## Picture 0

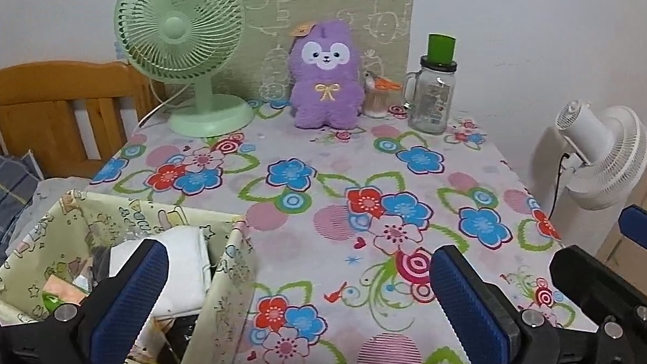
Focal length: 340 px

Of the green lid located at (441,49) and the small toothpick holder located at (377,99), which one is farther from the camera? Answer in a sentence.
Between the small toothpick holder located at (377,99) and the green lid located at (441,49), the greater distance from the camera belongs to the small toothpick holder.
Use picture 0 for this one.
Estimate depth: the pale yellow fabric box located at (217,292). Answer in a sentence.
Measured from the camera, the pale yellow fabric box located at (217,292) is 206 mm away.
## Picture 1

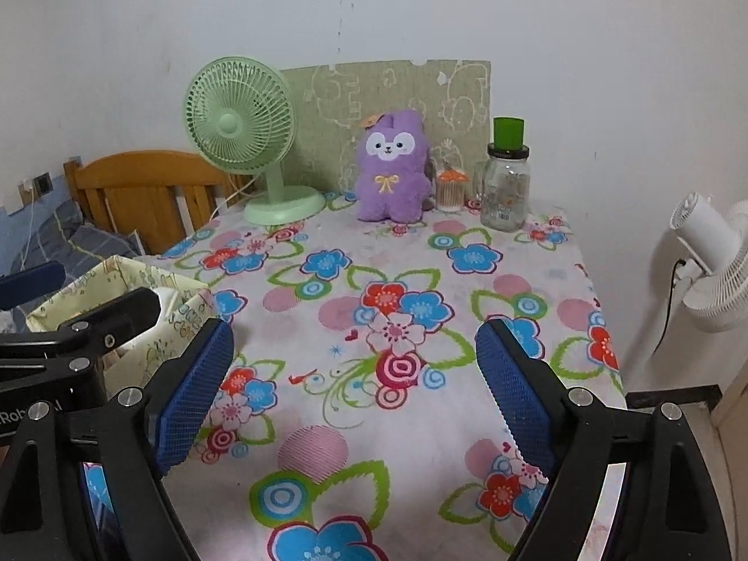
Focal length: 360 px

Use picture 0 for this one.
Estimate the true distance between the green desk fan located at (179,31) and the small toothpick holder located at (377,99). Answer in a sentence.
In the real scene, the green desk fan located at (179,31) and the small toothpick holder located at (377,99) are separated by 398 mm, point to point.
